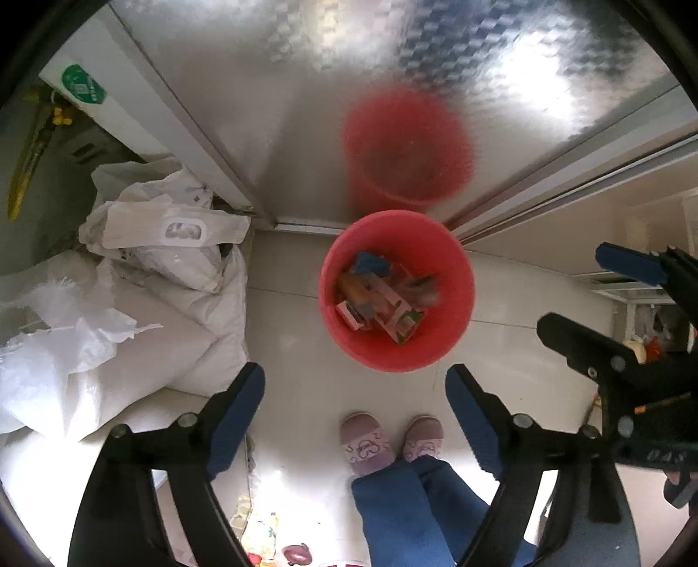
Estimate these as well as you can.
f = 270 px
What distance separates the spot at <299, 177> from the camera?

Roughly 27.6 cm.

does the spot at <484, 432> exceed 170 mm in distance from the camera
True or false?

false

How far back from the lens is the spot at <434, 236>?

34.4 cm, roughly.

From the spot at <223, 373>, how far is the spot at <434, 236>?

Estimated: 36.5 cm.

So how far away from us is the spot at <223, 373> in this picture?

About 35.7 cm from the camera.

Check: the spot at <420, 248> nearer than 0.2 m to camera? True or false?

false

